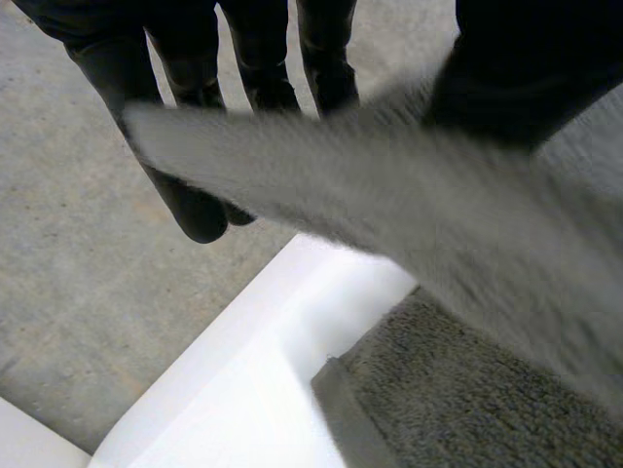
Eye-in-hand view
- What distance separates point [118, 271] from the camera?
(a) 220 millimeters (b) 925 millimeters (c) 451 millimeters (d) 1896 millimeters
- c
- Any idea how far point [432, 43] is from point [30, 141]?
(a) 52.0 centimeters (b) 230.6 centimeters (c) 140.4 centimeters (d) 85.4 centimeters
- a
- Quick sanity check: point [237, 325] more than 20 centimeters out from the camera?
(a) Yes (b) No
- a
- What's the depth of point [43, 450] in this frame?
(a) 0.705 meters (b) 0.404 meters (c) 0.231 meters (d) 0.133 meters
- b
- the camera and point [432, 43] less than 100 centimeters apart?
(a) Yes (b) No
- a
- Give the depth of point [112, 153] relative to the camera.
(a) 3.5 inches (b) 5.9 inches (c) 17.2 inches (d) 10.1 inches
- c
